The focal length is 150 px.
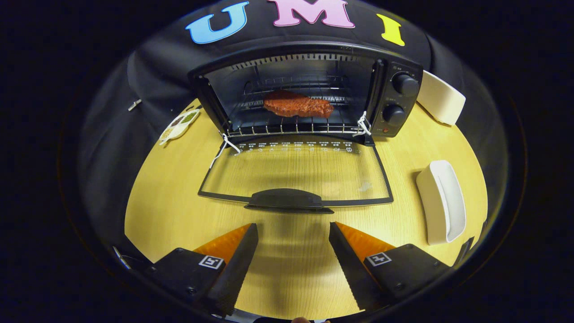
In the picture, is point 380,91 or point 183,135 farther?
point 183,135

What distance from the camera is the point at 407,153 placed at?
218 millimetres

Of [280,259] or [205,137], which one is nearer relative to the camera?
[280,259]

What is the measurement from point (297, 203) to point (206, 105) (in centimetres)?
21.1

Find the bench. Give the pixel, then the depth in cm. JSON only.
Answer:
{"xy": [179, 211], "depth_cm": 21.2}

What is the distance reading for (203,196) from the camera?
8.52 inches

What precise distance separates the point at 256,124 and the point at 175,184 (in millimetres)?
235

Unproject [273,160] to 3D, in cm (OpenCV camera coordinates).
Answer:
(-3.0, -1.4, 24.2)

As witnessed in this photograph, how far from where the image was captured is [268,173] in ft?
0.751

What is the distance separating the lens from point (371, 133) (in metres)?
0.211

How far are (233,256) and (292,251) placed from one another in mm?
105

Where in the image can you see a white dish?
[441,202]

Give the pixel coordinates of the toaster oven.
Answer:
(310, 93)

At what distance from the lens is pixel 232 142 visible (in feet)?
0.833

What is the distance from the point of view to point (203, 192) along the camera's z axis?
0.716 ft

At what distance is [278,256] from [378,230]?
0.140m

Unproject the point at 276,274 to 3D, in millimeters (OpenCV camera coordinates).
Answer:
(-20, 161, 143)

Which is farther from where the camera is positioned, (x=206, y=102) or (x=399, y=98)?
(x=206, y=102)

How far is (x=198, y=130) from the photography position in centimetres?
33.4

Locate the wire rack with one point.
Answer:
(291, 127)

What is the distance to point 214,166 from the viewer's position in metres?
0.254
